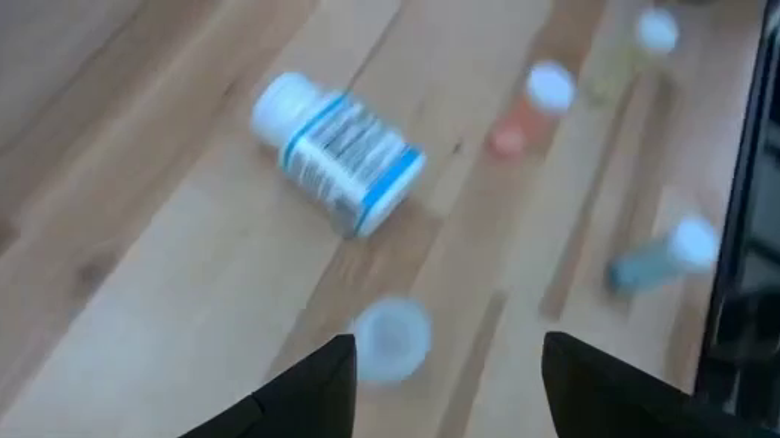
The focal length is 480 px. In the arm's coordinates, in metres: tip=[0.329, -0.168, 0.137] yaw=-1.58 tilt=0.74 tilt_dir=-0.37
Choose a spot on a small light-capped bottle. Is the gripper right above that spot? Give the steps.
Small light-capped bottle: at (390, 340)
Going straight down, the gripper lands at: (338, 402)
Error right in the image ~ 0.010 m
Error up in the image ~ 0.020 m
Image right, in the arm's axes = (cos(yaw), sin(yaw)) = (cos(-1.58), sin(-1.58)) = (-0.009, -1.000)
Image up, in the arm's axes = (-sin(yaw), cos(yaw)) = (1.000, -0.009)
Move = error right * image right + error up * image up = 0.010 * (-0.009, -1.000) + 0.020 * (1.000, -0.009) = (0.020, -0.010) m
New position = tip + move = (0.329, -0.168) + (0.020, -0.010) = (0.349, -0.178) m
Distance to move = sqrt(0.020**2 + (-0.010)**2) = 0.022 m
Lined up (within 0.02 m)? 0.022 >= 0.02, so no
